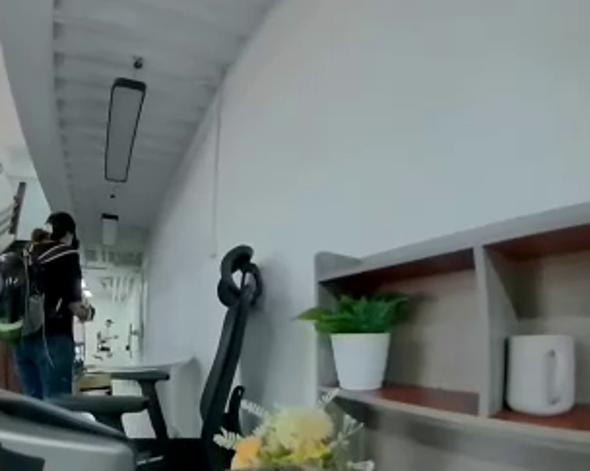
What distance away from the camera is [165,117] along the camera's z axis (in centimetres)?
227.3

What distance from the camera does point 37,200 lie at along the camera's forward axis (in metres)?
4.91

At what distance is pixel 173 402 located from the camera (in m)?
1.27

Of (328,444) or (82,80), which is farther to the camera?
(82,80)

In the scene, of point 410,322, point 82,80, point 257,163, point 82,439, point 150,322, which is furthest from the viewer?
point 150,322

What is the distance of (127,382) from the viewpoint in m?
1.05

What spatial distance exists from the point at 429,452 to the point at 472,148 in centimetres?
54.1

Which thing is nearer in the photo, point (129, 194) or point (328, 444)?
point (328, 444)

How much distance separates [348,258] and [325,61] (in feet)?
2.28

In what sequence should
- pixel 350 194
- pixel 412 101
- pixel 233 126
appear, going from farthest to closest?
pixel 233 126 > pixel 350 194 > pixel 412 101

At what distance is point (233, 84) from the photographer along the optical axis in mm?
1733

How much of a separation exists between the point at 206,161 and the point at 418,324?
1740mm

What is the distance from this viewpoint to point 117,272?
4.92m

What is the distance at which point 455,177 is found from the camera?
512 mm

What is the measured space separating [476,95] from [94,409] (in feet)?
3.23

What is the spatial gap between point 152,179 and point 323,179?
8.926 feet

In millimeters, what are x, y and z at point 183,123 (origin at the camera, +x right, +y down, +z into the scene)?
(-879, -946, 2354)

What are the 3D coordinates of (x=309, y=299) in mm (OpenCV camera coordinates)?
(41, 171, 783)

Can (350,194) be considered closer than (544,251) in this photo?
No

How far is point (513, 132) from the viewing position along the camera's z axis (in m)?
0.43

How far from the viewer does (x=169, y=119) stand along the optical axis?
2288 millimetres

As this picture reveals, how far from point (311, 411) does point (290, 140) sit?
2.906ft

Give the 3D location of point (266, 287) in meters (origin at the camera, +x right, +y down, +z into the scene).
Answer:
(-0.095, 0.175, 0.984)
